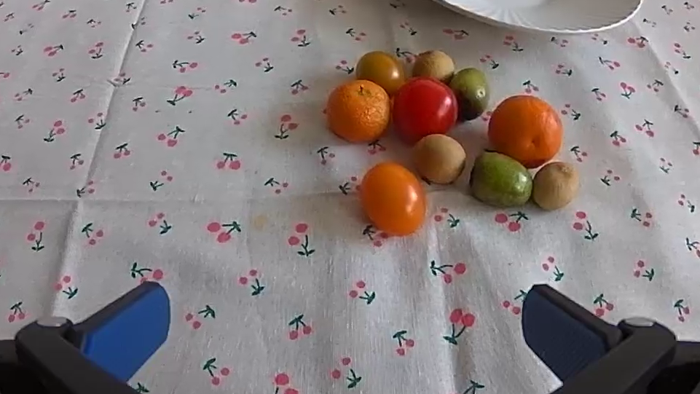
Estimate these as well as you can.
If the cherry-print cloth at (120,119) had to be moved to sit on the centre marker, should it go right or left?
right

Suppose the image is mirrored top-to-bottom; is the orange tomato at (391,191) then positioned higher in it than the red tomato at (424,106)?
yes

